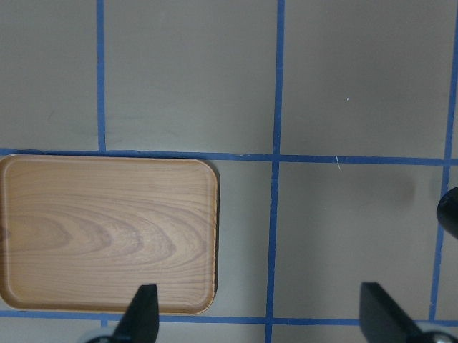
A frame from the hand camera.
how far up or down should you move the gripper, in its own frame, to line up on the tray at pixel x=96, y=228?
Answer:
0.05 m down.
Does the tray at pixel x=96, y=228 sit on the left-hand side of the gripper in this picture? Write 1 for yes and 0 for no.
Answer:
1
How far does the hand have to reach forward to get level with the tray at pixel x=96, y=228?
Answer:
0.31 m forward.
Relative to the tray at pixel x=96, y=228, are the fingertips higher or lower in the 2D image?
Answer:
Lower.
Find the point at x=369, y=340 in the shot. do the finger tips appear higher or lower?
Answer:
Higher.
